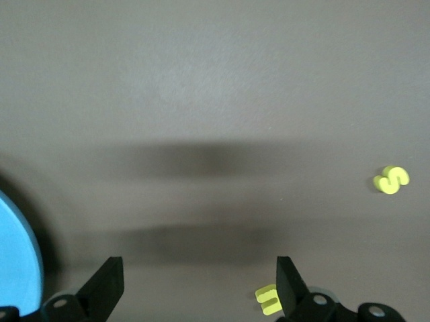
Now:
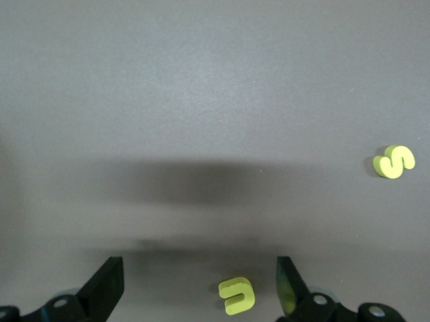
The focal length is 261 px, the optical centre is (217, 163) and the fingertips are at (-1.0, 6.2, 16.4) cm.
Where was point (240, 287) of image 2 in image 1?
[273, 293]
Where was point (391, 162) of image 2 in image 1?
[389, 181]
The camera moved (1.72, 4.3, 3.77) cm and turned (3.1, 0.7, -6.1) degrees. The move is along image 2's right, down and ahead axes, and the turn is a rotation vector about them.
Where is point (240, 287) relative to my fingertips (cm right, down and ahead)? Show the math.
In image 1: (273, 293)
Lens distortion: small
With the camera's turn undone = (273, 293) rotated by (-3.1, -0.7, 6.1) degrees = (256, 316)
Shift in y = 316 - 287 = 29 px
Pixels from centre = 316 - 163 = 153 px
Depth = (focal length × move down - pixels from centre × move ahead) / shift = (261 × 4.3 - 153 × 3.77) / 29 = (1122.3 - 576.81) / 29 = 545.49 / 29 = 18.8 cm
Right of the camera = (x - centre x) × depth / focal length = (240 - 217) × 18.8 / 261 = 1.7 cm
Down from the camera = (y - centre y) × depth / focal length = (287 - 163) × 18.8 / 261 = 8.9 cm
From the fingertips = (right, down, depth) - fingertips = (1.7, 8.9, 18.8) - (-1.0, 6.2, 16.4) = (2.7, 2.7, 2.4) cm
Between the fingers? no
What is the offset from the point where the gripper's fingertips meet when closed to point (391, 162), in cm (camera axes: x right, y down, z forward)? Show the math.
In image 1: (389, 181)
Lens distortion: small
With the camera's turn undone = (389, 181) rotated by (-3.1, -0.7, 6.1) degrees = (382, 213)
Shift in y = 213 - 162 = 51 px
Pixels from centre = 213 - 163 = 50 px
Depth = (focal length × move down - pixels from centre × move ahead) / shift = (261 × 4.3 - 50 × 3.77) / 51 = (1122.3 - 188.5) / 51 = 933.8 / 51 = 18.3 cm
Right of the camera ≈ 12.4 cm
Down from the camera ≈ -0.1 cm
From the fingertips = (right, down, depth) - fingertips = (12.4, -0.1, 18.3) - (-1.0, 6.2, 16.4) = (13.4, -6.3, 1.9) cm
Between the fingers? no
